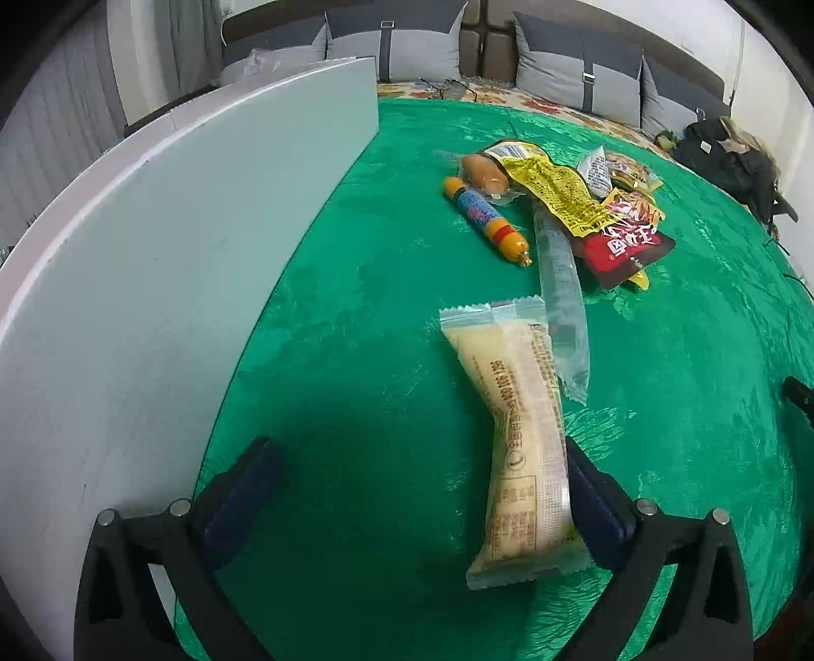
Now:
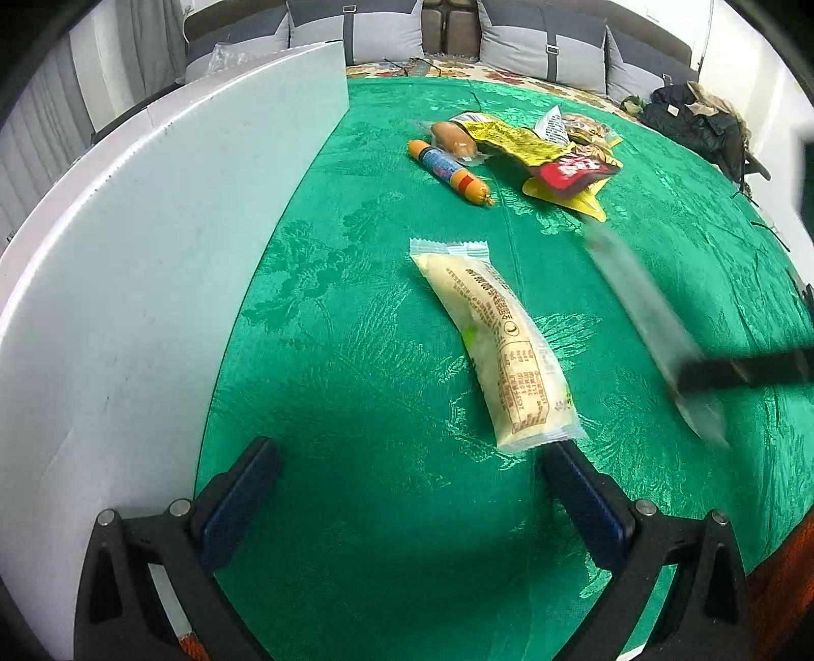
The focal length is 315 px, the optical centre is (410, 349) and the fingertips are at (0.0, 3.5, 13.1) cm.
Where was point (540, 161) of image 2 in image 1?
[585, 231]
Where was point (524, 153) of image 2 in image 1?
[568, 216]
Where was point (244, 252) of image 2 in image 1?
[250, 299]
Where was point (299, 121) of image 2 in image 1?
[322, 143]
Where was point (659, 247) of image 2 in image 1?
[698, 315]
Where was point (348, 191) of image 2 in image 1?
[367, 235]
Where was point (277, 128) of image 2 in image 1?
[299, 149]
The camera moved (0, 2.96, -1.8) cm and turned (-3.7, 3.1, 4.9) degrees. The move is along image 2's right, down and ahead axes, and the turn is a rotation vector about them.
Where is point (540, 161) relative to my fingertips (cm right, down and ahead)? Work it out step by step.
In image 1: (585, 231)
Lens distortion: too large to triangulate
Depth: about 17.8 cm
Right of the camera: about 9.1 cm
Down from the camera: about -13.2 cm
From the fingertips = (right, down, depth) - fingertips = (9.1, -13.2, 17.8) - (0.0, 3.5, 13.1) = (9.1, -16.7, 4.7) cm
Would the fingertips close on that exact spot? no
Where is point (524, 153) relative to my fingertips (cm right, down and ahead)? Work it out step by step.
In image 1: (568, 216)
Lens distortion: too large to triangulate
Depth: about 18.6 cm
Right of the camera: about 8.3 cm
Down from the camera: about -14.3 cm
From the fingertips = (right, down, depth) - fingertips = (8.3, -14.3, 18.6) - (0.0, 3.5, 13.1) = (8.3, -17.8, 5.5) cm
Would the fingertips close on that exact spot? no
